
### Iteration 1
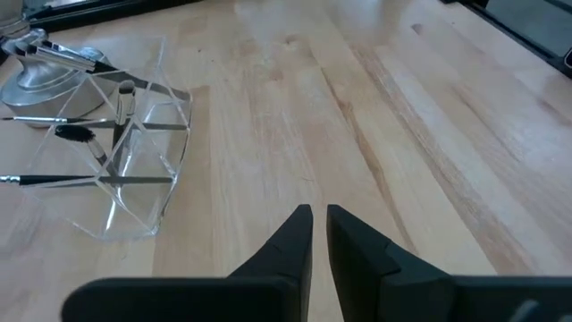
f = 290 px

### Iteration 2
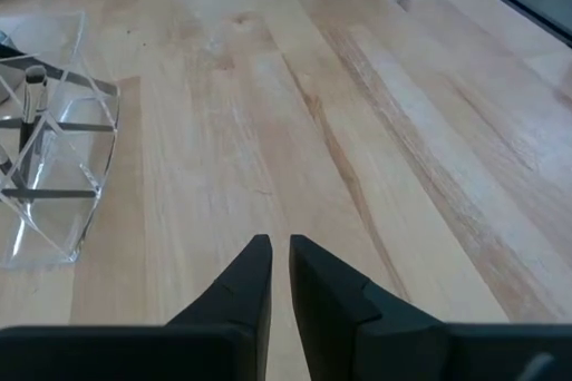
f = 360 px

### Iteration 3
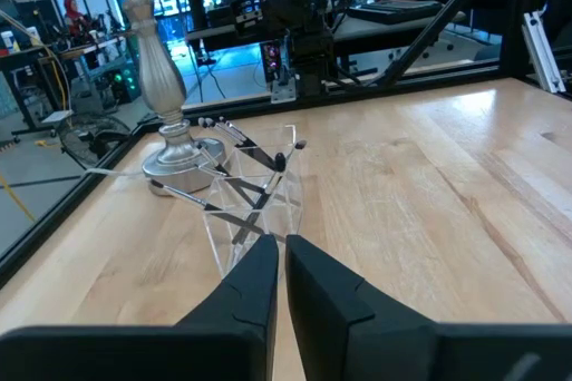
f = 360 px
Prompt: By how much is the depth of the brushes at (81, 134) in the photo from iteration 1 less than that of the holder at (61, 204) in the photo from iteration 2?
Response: 5.0 inches

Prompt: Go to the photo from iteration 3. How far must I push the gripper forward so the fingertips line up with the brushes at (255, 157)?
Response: 10.9 inches

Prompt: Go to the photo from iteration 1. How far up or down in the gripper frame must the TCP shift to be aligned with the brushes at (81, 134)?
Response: up 0.8 inches

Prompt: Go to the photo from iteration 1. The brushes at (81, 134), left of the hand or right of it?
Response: left

